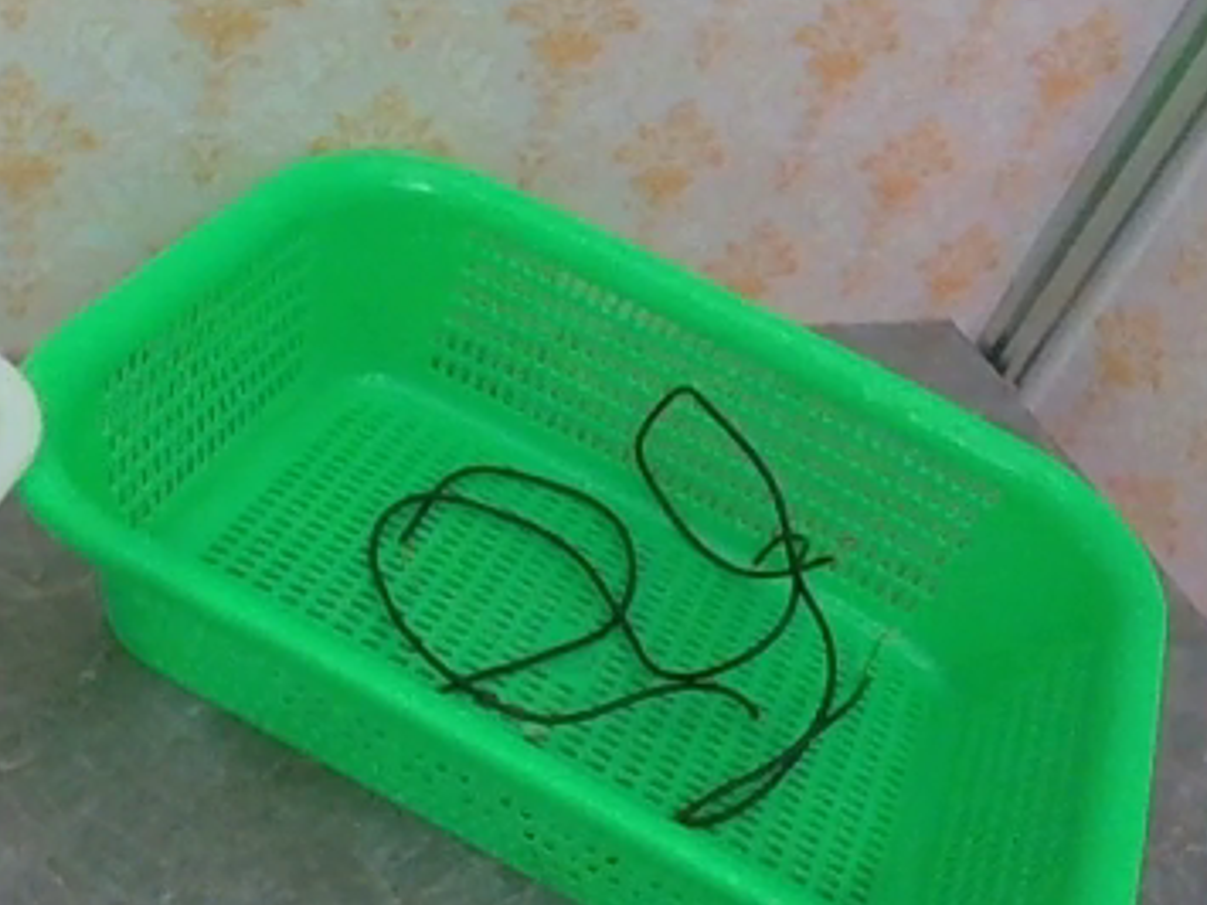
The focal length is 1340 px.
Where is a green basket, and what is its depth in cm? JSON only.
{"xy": [389, 321], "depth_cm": 58.0}
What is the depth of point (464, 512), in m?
0.56
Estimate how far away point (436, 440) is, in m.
0.58
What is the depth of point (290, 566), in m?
0.51
